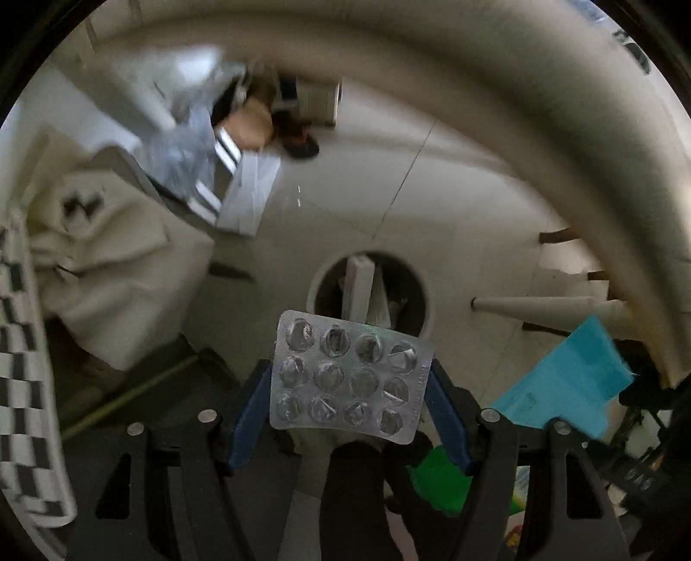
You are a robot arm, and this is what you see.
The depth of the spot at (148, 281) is 11.1 in.
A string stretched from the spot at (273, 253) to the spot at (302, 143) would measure 14.0 in.
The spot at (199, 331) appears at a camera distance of 28.3 in.
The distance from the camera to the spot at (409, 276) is 20.7 in.
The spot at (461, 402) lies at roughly 3.4 in from the camera.
